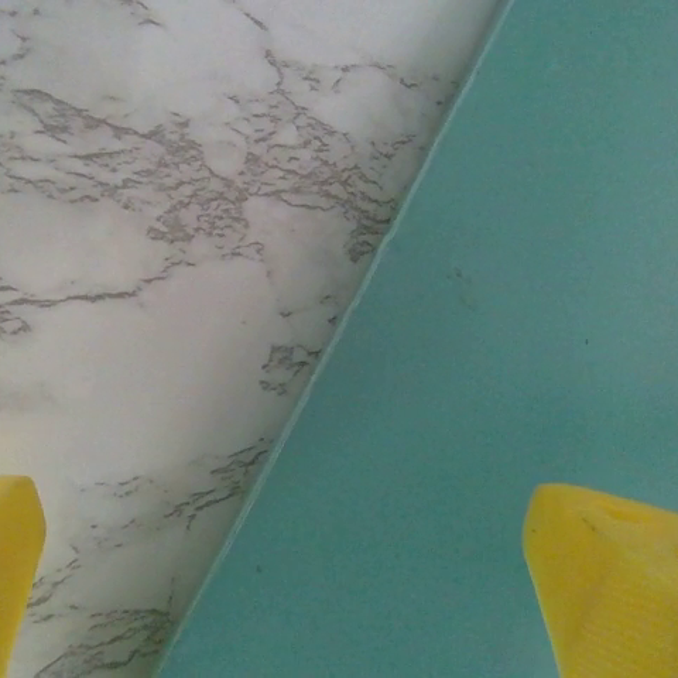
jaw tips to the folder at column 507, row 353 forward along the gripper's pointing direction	6.1 cm
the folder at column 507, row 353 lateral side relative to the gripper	right
